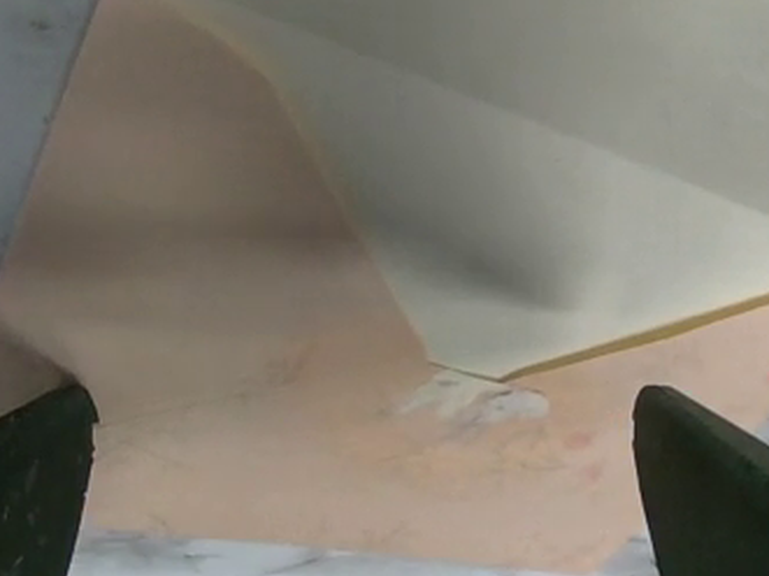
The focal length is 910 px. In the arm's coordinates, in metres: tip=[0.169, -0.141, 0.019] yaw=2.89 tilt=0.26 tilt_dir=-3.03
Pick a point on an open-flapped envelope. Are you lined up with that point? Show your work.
Open-flapped envelope: at (423, 168)
Spot straight below the gripper: (347, 355)
Gap right in the picture ≈ 0.013 m
Gap up in the picture ≈ 0.039 m
Picture right, in the arm's axes = (cos(yaw), sin(yaw)) = (cos(2.89), sin(2.89)) = (-0.969, 0.249)
Picture up, in the arm's axes = (-sin(yaw), cos(yaw)) = (-0.249, -0.969)
Move = gap right · picture right + gap up · picture up = 0.013 · (-0.969, 0.249) + 0.039 · (-0.249, -0.969) = (-0.022, -0.035) m
New position = tip + move = (0.169, -0.141) + (-0.022, -0.035) = (0.147, -0.176) m
Length of the move = √((-0.022)² + (-0.035)²) = 0.041 m
Lined up (within 0.02 m)? 0.041 ≥ 0.02, so no
